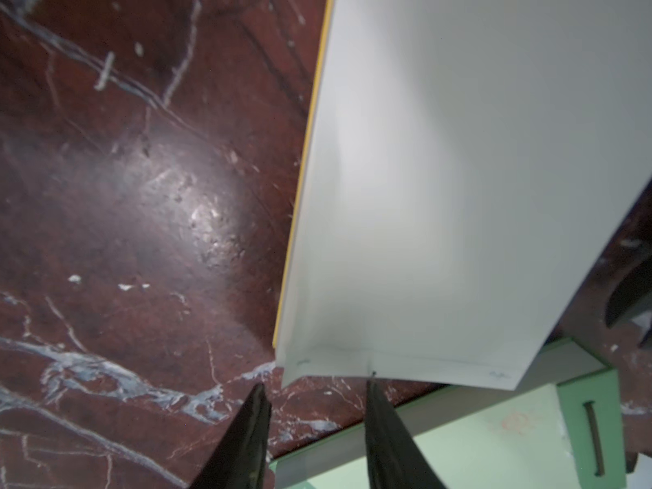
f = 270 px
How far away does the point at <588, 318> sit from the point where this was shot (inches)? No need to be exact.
5 in
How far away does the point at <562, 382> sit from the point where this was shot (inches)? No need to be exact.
4 in
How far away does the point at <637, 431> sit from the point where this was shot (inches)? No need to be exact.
6 in
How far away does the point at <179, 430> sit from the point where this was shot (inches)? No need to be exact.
5 in
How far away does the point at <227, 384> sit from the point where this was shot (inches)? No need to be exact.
4 in
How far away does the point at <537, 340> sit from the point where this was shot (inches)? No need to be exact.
4 in
